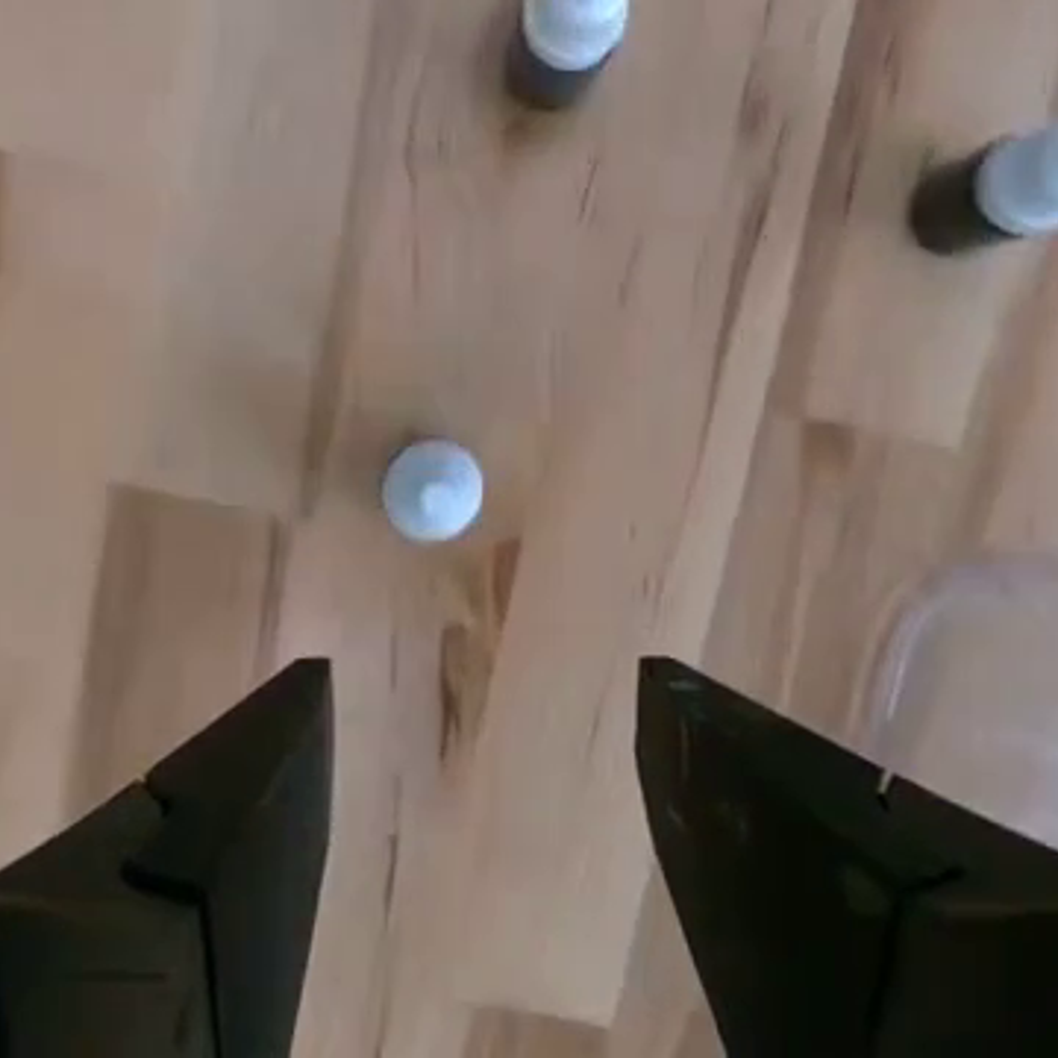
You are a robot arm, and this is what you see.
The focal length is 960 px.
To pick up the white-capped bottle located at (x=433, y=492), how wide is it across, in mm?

19 millimeters.

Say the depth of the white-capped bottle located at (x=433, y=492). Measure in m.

0.168 meters.

